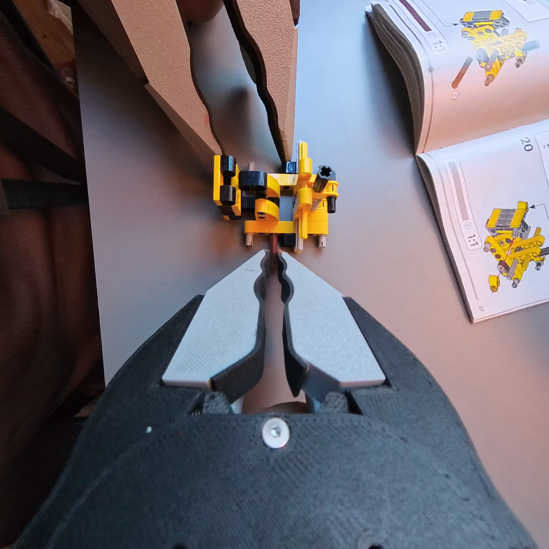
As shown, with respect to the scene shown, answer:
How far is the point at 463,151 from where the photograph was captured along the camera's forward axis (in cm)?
15.7

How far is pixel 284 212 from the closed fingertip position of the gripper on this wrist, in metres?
0.03

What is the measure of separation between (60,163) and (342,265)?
0.661 feet

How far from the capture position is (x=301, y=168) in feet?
0.39

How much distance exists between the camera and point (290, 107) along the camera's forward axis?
0.13m

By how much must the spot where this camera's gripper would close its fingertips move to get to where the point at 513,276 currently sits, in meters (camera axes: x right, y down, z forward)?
(0.160, 0.015, 0.001)

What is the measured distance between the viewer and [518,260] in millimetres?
154

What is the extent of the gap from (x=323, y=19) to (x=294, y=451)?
25.7 centimetres

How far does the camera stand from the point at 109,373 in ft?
0.49

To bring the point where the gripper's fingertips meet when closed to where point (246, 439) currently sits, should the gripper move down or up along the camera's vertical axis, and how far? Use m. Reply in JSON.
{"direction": "down", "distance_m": 0.049}

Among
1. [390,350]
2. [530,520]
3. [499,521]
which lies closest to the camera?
[499,521]

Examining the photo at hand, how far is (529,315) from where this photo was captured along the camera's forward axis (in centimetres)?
15.3

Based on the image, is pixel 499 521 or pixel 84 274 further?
pixel 84 274

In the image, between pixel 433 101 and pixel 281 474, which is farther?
pixel 433 101

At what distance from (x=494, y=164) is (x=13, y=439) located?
1.243 feet

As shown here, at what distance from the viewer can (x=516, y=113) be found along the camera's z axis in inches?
6.13

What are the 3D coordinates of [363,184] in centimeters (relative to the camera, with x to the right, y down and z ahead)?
(6.2, -6.2, 16.0)

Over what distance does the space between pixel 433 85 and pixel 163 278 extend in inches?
8.20

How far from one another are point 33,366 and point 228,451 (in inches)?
7.39

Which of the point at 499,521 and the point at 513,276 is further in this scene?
the point at 513,276

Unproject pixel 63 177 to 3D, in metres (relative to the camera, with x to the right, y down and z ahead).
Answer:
(-0.146, -0.068, 0.160)

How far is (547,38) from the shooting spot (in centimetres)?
14.1

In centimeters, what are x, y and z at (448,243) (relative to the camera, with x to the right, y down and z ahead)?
(11.7, -2.1, 15.5)

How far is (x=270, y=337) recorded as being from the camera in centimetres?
15.2

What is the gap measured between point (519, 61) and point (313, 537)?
24.8 cm

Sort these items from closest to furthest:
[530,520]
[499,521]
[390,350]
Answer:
[499,521] → [390,350] → [530,520]

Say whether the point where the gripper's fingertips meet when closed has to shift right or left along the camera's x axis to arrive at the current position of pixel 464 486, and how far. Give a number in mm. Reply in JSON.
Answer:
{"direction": "right", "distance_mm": 38}
